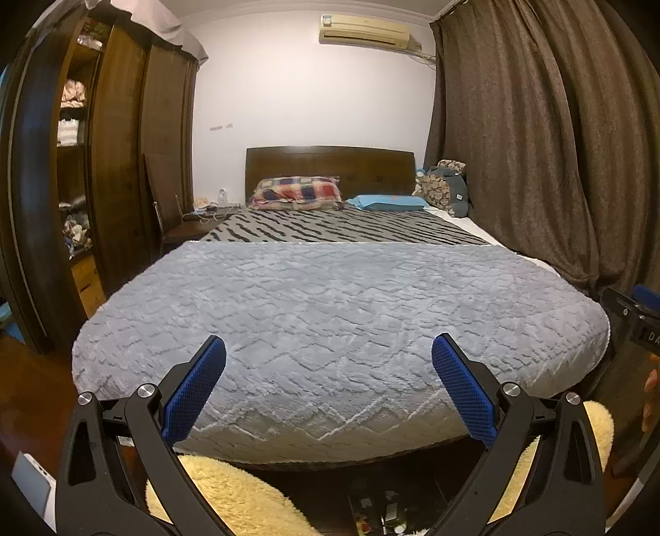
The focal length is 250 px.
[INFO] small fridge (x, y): Not in frame
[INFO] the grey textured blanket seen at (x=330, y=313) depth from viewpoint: 0.52m
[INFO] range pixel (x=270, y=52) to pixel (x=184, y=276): 2.15m
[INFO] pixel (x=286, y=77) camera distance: 1.73m
